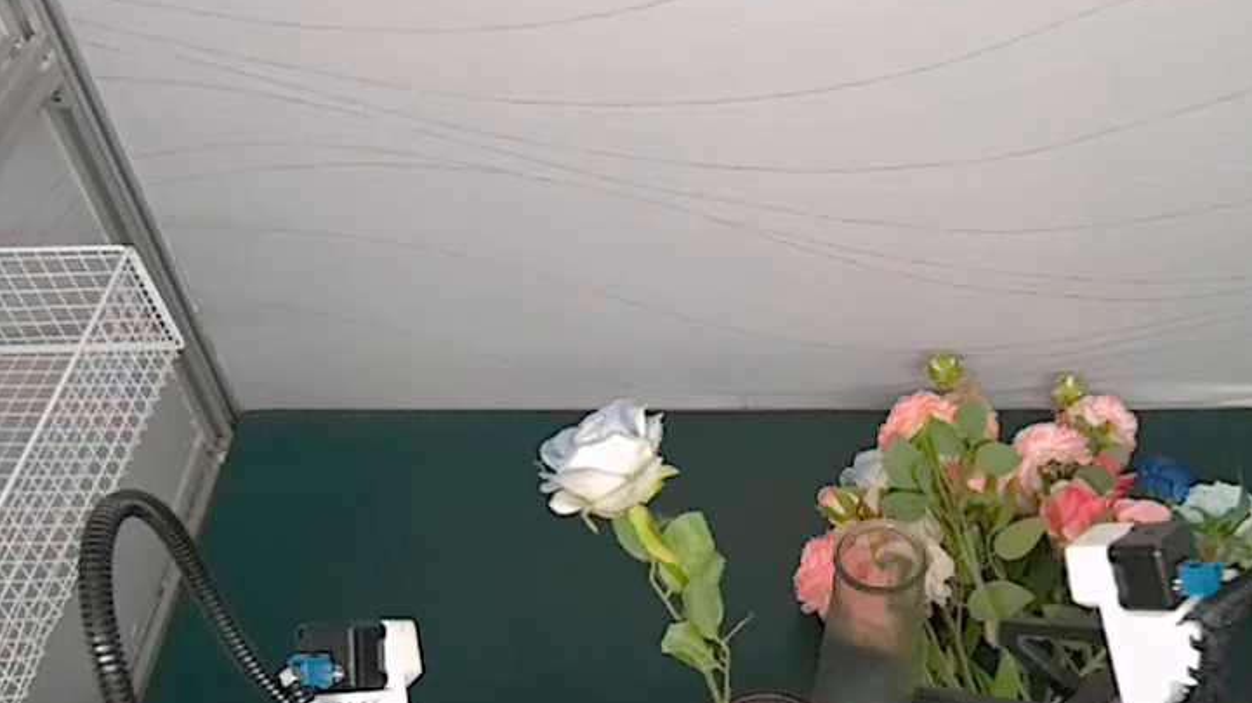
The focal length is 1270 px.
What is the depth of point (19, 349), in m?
0.83
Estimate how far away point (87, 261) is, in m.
0.78
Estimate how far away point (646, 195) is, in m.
1.09
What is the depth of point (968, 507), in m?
1.07
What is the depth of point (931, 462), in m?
1.10
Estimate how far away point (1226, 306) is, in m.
1.20
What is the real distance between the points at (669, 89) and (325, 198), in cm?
31.9
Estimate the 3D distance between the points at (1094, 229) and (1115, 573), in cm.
63.8
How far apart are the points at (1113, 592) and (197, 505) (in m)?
0.98
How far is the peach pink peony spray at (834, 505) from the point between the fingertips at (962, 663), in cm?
44.5
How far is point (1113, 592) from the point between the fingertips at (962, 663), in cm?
11.5
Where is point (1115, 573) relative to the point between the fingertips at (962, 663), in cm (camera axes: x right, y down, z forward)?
5.1, -4.9, -9.8
